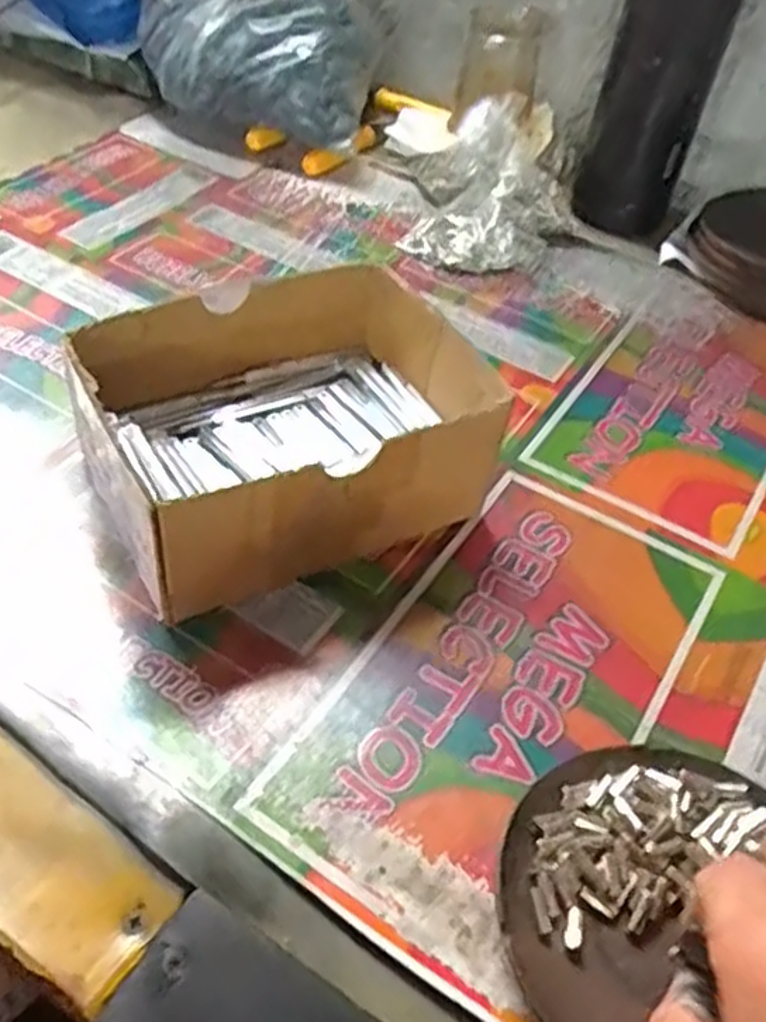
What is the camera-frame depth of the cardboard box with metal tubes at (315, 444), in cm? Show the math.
Edge pixels: (95, 492), (488, 362)
Real size parallel to the image plane ≈ 18.3 cm
Apparent size = √((488 − 95)² + (492 − 362)²) = 414 px
Focal length ≈ 900 px
Depth = focal length × real size ÷ apparent size = 900 × 18.3 ÷ 414 = 39.8 cm
